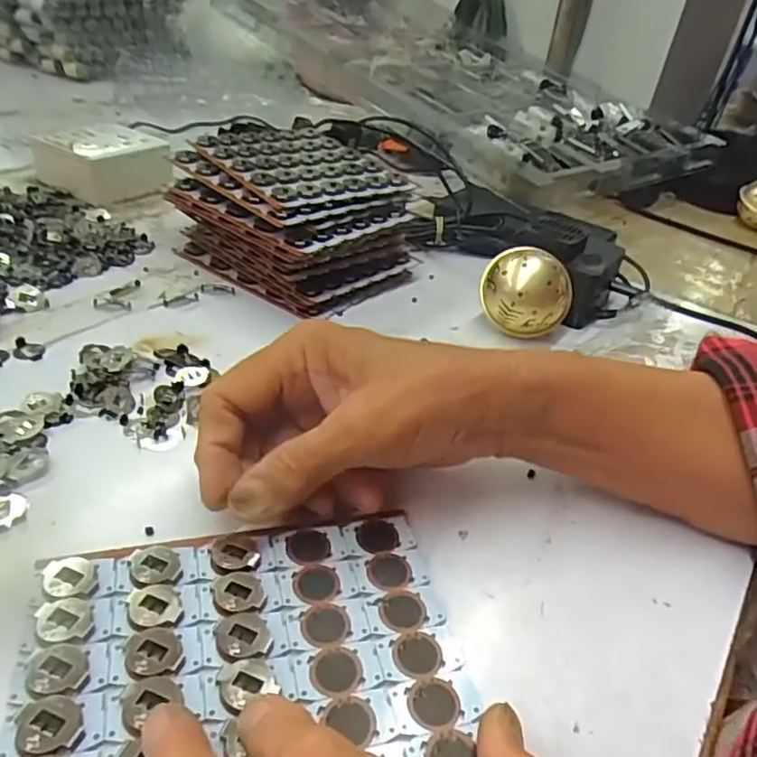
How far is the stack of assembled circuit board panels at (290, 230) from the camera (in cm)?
46.8
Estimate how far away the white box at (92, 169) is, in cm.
55.7
